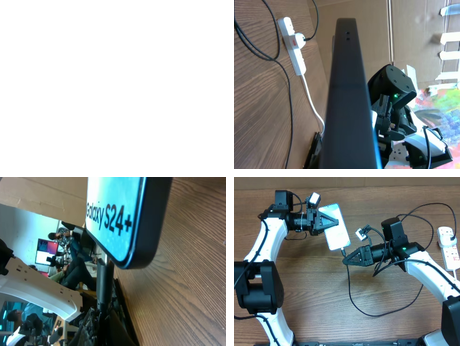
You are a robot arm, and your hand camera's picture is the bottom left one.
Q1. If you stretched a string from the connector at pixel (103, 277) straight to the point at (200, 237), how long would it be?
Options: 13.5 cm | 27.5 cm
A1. 27.5 cm

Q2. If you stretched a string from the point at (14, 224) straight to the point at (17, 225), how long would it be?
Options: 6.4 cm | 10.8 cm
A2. 6.4 cm

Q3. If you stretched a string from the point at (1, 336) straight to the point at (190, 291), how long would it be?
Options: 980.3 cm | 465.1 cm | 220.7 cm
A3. 465.1 cm

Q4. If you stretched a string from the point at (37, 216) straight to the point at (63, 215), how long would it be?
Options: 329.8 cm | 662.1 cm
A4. 329.8 cm

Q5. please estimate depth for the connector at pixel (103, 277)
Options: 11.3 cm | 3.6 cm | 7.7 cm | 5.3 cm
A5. 7.7 cm

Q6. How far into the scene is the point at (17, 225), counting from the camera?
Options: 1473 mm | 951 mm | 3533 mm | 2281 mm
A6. 3533 mm

